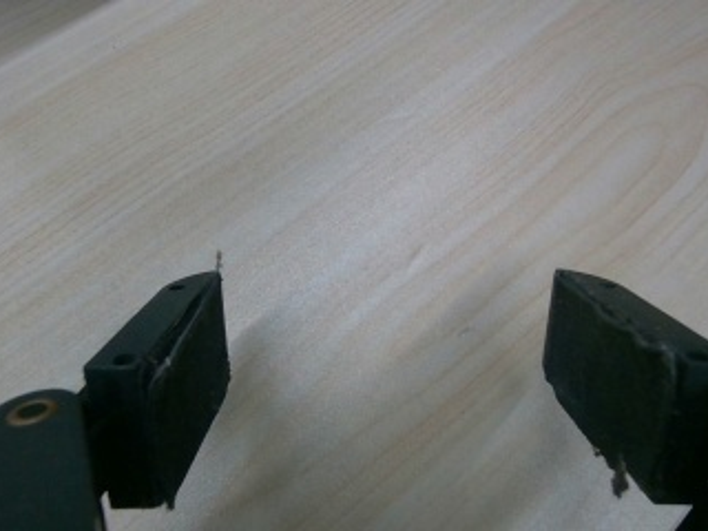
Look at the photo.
**Question:** How far does the camera sit from the point at (414, 450)?
**Answer:** Roughly 10.6 centimetres.

**Question:** Depth of the point at (313, 80) from the viewer?
**Answer:** 14.4 centimetres.

**Question:** Which one's further back, the point at (58, 118) or the point at (326, 507)?
**Answer:** I think the point at (58, 118).

**Question:** Which one's nearer, the point at (554, 213) or the point at (293, 503)?
**Answer:** Pretty sure it's the point at (293, 503).

**Question:** What's the depth of the point at (549, 494) in this frame?
**Answer:** Looks like 10.4 centimetres.

**Question:** Say how far the point at (549, 494) is from the point at (313, 80).
**Answer:** Around 12.5 centimetres, point to point.

**Question:** dist the point at (414, 450) to the point at (326, 507)?
**Answer:** I get 2.3 centimetres.

